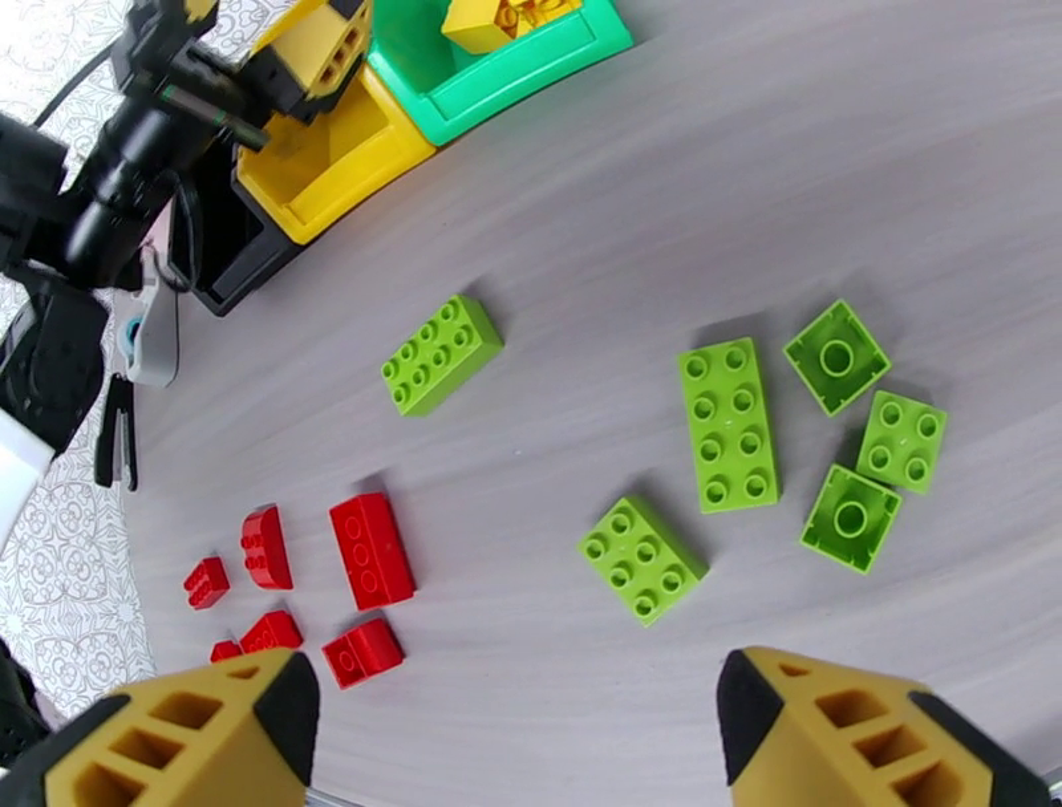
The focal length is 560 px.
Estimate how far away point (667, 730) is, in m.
0.225
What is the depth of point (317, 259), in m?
0.366
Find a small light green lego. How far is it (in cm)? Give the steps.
Location: (458, 340)
Edge pixels: (393, 399), (486, 315)
Size in pixels = √((486 - 393)² + (399 - 315)²) = 125 px
Actual size ≈ 6.6 cm
Distance from the camera = focal length × actual size / size in pixels = 560 × 6.6 / 125 = 29.6 cm
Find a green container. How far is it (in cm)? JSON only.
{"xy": [448, 88], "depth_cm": 24.6}
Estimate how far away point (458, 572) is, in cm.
29.1
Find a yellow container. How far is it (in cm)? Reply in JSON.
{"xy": [367, 121], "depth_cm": 34.1}
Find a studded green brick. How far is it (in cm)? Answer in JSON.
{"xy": [728, 418], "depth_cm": 20.2}
